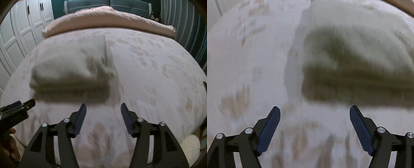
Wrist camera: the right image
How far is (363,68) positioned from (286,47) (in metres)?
0.144

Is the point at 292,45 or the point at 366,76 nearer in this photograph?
the point at 366,76

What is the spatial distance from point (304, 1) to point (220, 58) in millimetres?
329

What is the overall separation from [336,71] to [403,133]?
0.532 feet

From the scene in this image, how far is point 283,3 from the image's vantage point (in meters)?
0.311

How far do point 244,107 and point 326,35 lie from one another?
15.4 centimetres

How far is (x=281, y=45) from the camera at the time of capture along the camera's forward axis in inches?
8.10

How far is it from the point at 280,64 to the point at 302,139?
124 mm

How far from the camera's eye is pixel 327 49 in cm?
13.1

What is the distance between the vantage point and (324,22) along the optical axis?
137 mm

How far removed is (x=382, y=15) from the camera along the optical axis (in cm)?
19.4

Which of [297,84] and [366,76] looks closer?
[366,76]

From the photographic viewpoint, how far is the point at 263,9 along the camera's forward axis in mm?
286

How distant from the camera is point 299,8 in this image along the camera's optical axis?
0.292 metres

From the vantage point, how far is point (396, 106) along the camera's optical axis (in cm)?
15.2

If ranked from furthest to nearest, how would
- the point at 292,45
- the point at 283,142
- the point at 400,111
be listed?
1. the point at 292,45
2. the point at 400,111
3. the point at 283,142

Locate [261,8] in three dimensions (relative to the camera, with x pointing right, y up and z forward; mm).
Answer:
(-173, 254, 291)

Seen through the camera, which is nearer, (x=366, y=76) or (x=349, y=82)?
(x=366, y=76)

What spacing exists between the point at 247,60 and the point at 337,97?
17.4 centimetres

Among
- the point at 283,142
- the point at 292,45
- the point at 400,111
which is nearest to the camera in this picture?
the point at 283,142

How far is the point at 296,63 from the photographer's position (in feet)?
0.611

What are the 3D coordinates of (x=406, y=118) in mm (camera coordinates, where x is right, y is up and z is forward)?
(173, -65, 140)

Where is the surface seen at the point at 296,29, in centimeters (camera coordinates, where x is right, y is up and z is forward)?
(-3.2, 12.2, 23.2)
